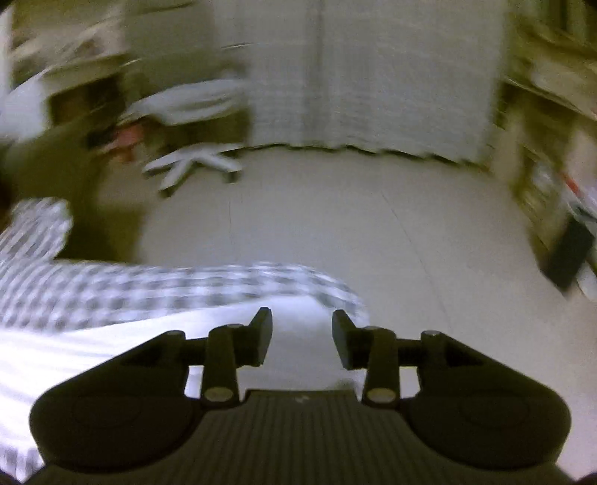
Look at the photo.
Input: Say the depth of the spot at (501, 110). Round it. Write numbers in words.
Output: one hundred twenty-eight centimetres
Input: Order the spot at (287, 210) and the spot at (201, 245) by distance to the camera: which is closest?
Output: the spot at (201, 245)
Input: What distance separates the spot at (496, 49) from the camera? Round it. Write numbers in words.
Output: one hundred five centimetres
Input: I need to know if the spot at (256, 90) is closer than 60 centimetres to the camera. Write 1 for yes and 0 for no.
Output: 0
